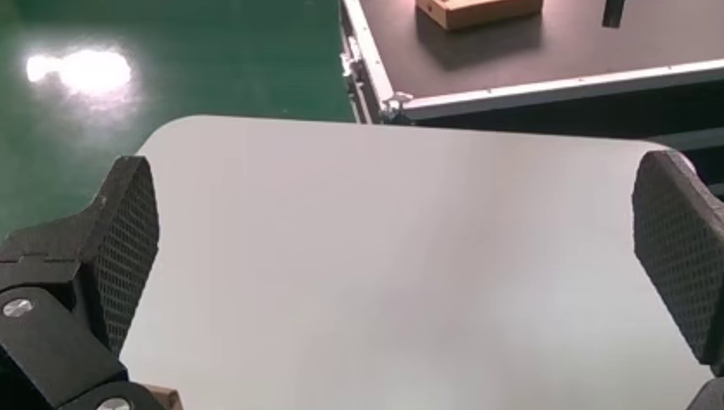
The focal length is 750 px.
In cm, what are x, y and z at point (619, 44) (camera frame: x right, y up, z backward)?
(54.1, 33.9, -156.9)

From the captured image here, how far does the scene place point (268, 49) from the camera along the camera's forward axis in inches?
111.27

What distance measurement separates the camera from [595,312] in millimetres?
619

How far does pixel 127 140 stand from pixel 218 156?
5.341ft

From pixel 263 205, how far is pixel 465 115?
75.2 centimetres

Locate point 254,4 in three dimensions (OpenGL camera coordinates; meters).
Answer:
(-0.459, 0.857, -3.144)

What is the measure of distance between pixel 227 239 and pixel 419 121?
2.475 ft

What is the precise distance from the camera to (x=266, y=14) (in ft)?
10.062

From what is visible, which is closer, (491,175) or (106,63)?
(491,175)

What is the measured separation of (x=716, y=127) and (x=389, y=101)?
28.71 inches

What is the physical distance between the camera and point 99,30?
2.905 m

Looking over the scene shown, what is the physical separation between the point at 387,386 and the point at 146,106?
2.097 m

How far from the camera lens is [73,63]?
268.1 cm

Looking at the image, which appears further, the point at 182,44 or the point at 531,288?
the point at 182,44

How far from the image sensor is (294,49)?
9.304 ft

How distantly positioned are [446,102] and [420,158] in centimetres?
62.6

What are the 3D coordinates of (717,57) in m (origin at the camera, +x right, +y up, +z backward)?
(0.727, 0.301, -1.527)

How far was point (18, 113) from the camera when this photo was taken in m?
2.407

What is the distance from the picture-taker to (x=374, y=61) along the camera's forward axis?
1505mm

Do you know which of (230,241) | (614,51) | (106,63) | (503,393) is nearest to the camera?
(503,393)

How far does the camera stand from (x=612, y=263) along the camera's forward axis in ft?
2.154

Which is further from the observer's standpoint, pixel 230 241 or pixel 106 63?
pixel 106 63

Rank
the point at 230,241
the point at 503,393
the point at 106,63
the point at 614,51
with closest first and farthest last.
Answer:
1. the point at 503,393
2. the point at 230,241
3. the point at 614,51
4. the point at 106,63
